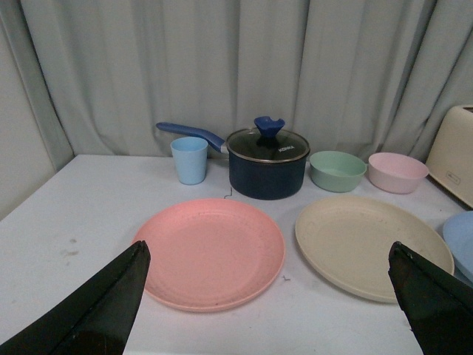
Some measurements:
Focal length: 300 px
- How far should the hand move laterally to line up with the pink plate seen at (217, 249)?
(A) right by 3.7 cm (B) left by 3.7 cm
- (B) left by 3.7 cm
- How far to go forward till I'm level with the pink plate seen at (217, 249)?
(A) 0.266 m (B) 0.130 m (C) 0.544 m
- (A) 0.266 m
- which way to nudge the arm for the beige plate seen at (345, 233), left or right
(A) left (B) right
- (B) right
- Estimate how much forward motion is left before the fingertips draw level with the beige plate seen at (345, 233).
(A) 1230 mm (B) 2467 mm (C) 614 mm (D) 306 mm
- (D) 306 mm
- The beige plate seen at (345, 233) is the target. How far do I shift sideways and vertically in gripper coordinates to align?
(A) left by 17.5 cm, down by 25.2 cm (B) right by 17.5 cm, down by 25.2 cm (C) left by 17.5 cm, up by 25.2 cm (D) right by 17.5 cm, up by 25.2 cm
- (B) right by 17.5 cm, down by 25.2 cm
